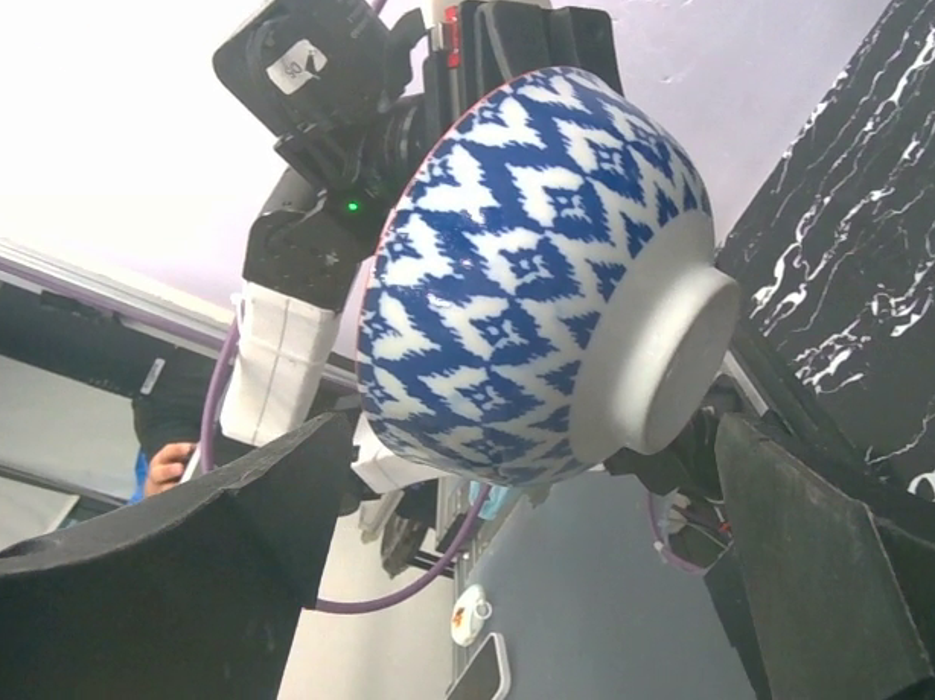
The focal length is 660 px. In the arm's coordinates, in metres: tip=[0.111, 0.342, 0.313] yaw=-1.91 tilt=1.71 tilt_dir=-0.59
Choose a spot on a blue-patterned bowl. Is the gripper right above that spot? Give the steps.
Blue-patterned bowl: pixel (552, 303)
Spot straight below the gripper: (507, 419)
Error right in the image ≈ 0.031 m
Error up in the image ≈ -0.001 m
Image right, in the arm's axes = (cos(yaw), sin(yaw)) = (cos(-1.91), sin(-1.91)) = (-0.333, -0.943)
Image up, in the arm's axes = (-sin(yaw), cos(yaw)) = (0.943, -0.333)
Move = error right × image right + error up × image up = 0.031 × (-0.333, -0.943) + (-0.001) × (0.943, -0.333) = (-0.011, -0.029) m
New position = tip + move = (0.111, 0.342) + (-0.011, -0.029) = (0.100, 0.313) m
Length of the move = √((-0.011)² + (-0.029)²) = 0.031 m
Lined up (within 0.02 m)? 0.031 ≥ 0.02, so no
